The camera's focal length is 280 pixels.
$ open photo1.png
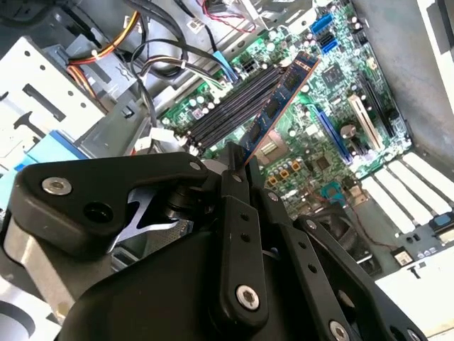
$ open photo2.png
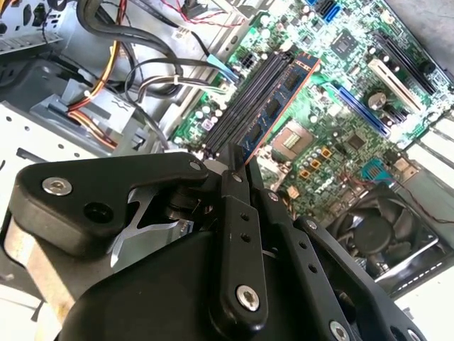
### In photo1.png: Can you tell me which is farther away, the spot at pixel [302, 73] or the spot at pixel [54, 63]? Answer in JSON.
{"estimate": "spot at pixel [54, 63]"}

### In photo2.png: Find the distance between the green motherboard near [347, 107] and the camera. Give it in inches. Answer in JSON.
{"estimate_in": 12.6}

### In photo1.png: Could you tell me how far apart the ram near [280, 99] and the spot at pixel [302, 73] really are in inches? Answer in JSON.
{"estimate_in": 0.6}

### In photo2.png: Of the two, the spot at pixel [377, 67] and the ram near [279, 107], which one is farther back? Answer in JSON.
{"estimate": "spot at pixel [377, 67]"}

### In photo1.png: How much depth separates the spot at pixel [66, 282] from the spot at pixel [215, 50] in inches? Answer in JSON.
{"estimate_in": 9.3}

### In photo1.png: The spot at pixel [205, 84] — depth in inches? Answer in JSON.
{"estimate_in": 12.8}

